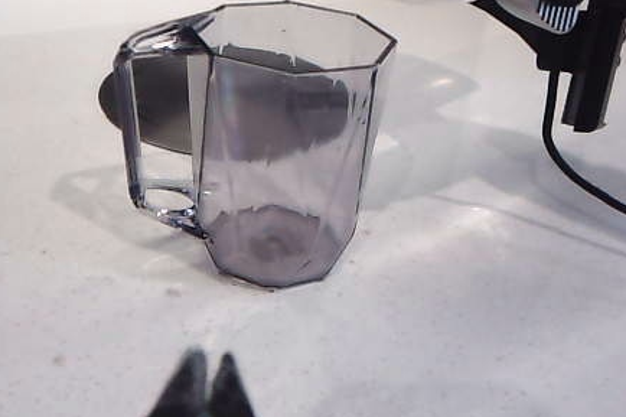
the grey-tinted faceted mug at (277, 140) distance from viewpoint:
242 mm
